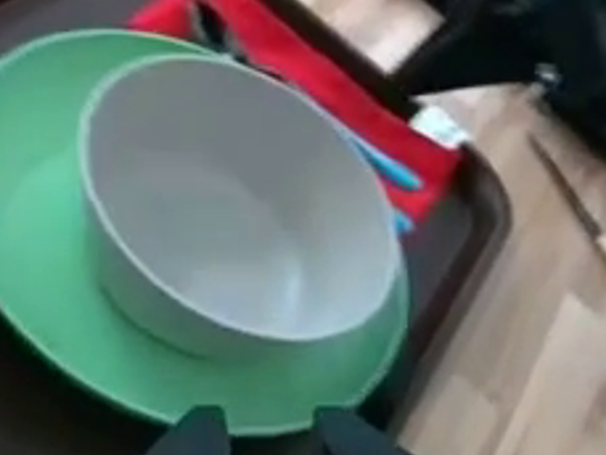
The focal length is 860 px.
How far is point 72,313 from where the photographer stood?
1.325 ft

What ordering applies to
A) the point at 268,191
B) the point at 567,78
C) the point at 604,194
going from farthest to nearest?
the point at 604,194, the point at 268,191, the point at 567,78

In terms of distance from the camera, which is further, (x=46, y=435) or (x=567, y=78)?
(x=567, y=78)

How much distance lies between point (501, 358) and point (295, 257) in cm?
16.4

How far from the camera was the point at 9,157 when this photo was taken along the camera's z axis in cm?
43.1

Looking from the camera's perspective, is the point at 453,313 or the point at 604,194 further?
the point at 604,194

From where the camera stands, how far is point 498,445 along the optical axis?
50.9 cm

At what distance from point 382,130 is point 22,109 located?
267 mm

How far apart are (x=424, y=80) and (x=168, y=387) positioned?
0.801ft

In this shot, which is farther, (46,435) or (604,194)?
(604,194)

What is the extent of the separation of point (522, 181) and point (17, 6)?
1.311ft

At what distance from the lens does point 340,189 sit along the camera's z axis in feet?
1.56

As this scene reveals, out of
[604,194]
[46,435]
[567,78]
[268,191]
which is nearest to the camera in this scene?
[46,435]

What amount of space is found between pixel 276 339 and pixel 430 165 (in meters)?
0.28

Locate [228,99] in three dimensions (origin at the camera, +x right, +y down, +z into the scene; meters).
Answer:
(-0.042, -0.069, 0.473)

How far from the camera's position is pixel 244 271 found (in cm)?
47.2

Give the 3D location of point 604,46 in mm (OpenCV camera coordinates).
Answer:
(144, -86, 443)

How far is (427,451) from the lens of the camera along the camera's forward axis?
1.573 ft

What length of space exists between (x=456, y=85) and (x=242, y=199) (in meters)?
0.14

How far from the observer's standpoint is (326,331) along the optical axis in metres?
0.40

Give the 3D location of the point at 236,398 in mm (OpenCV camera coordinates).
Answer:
(-33, 83, 411)

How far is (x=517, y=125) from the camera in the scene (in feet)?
2.45

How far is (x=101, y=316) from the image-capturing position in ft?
1.34
